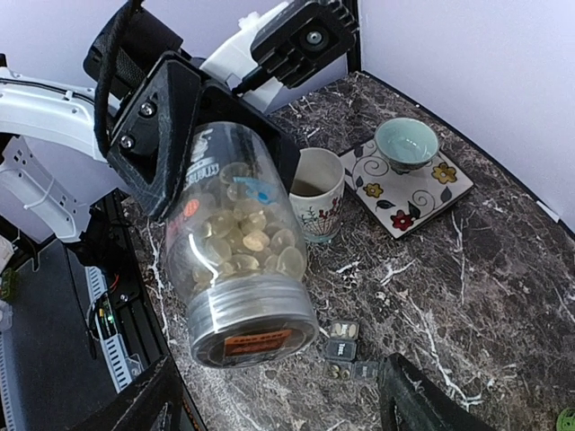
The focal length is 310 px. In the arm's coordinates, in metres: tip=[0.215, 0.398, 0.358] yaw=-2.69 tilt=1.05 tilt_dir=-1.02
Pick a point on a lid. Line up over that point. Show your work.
Lid: pixel (252, 321)
Where the gripper would land: (324, 392)
Offset right in the image ≈ -0.001 m
Offset up in the image ≈ 0.011 m
Image right, in the arm's axes = (cos(yaw), sin(yaw)) = (cos(-2.69), sin(-2.69)) = (-0.900, -0.436)
Image up, in the arm's axes = (-sin(yaw), cos(yaw)) = (0.436, -0.900)
Move = offset right × image right + offset up × image up = -0.001 × (-0.900, -0.436) + 0.011 × (0.436, -0.900) = (0.006, -0.009) m
Goal = tip + move = (0.215, 0.398) + (0.006, -0.009) = (0.221, 0.389) m
Length of the move = √(0.006² + (-0.009)²) = 0.011 m
Lined up before the move (within 0.02 m)? 0.011 < 0.02, so yes
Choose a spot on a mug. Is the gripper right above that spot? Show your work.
Mug: pixel (314, 184)
Where the gripper would land: (324, 392)
Offset right in the image ≈ 0.009 m, ignoring height (the point only appears left of the landing spot because of the viewpoint)
Offset up in the image ≈ 0.294 m
Image right, in the arm's axes = (cos(yaw), sin(yaw)) = (cos(-2.69), sin(-2.69)) = (-0.900, -0.436)
Image up, in the arm's axes = (-sin(yaw), cos(yaw)) = (0.436, -0.900)
Move = offset right × image right + offset up × image up = 0.009 × (-0.900, -0.436) + 0.294 × (0.436, -0.900) = (0.120, -0.269) m
Goal = tip + move = (0.215, 0.398) + (0.120, -0.269) = (0.335, 0.129) m
Length of the move = √(0.120² + (-0.269)²) = 0.295 m
Lined up (within 0.02 m)? 0.295 ≥ 0.02, so no
